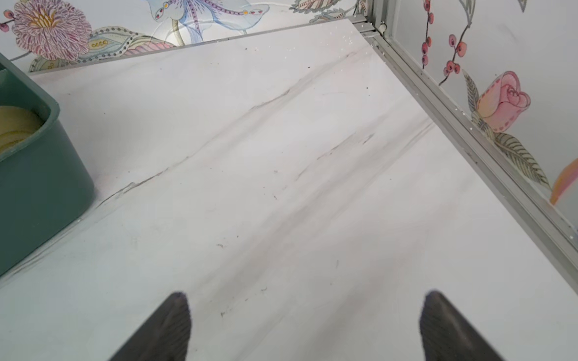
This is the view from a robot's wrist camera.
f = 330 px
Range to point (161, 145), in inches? Maybe 12.8 in.
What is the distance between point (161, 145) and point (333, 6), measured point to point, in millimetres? Roughly 339 mm in a straight line.
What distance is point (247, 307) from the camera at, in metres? 0.229 m.
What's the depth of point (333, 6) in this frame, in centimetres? Estimated at 48.8 cm.
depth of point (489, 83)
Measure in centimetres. Its depth is about 33.5 cm.
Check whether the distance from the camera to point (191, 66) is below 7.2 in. no
